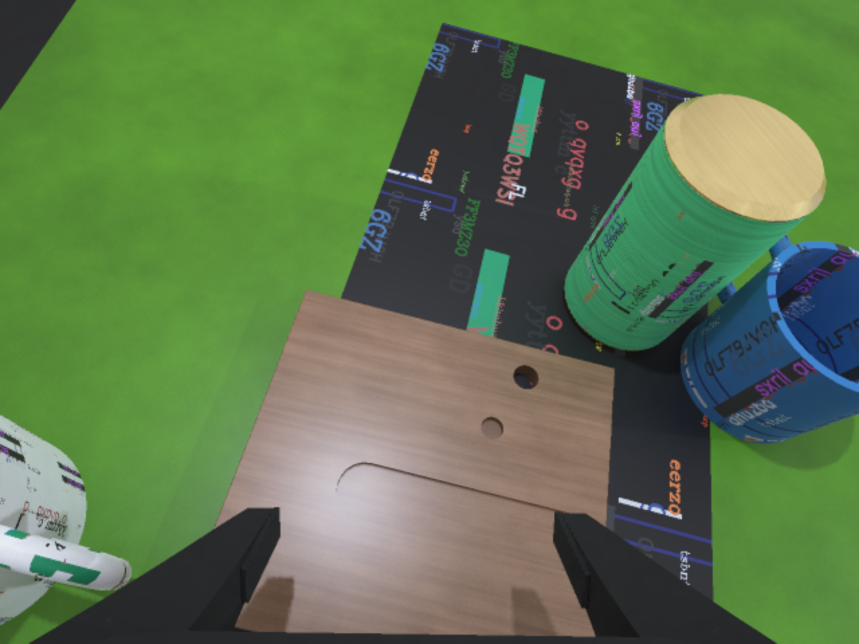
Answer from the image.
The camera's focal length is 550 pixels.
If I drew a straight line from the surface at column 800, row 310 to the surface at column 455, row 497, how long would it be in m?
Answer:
0.211
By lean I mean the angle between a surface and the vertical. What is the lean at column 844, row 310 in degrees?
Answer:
1
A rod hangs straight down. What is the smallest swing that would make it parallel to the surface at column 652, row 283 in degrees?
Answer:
0
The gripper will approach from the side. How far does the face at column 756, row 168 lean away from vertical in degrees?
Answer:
90
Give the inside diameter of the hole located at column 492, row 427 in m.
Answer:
0.011
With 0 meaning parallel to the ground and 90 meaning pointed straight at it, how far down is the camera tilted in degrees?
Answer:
61
